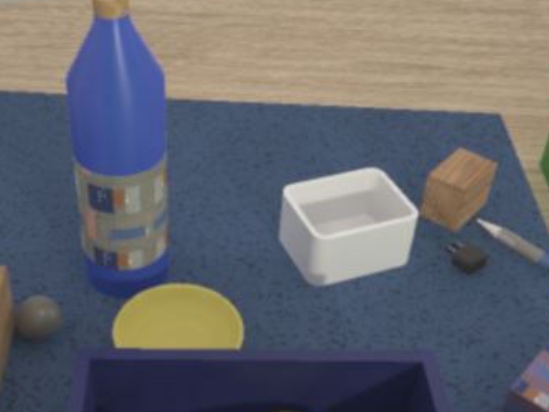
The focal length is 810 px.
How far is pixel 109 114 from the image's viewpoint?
68.5 cm

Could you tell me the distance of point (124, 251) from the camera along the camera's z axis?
782 mm

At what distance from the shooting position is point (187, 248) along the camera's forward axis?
0.89 meters

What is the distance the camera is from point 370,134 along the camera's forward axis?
1092mm

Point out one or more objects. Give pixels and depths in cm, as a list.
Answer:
- ball (38, 318): 74.2 cm
- block (457, 188): 91.2 cm
- marker (526, 249): 90.6 cm

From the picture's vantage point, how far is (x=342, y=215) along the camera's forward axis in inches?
36.96
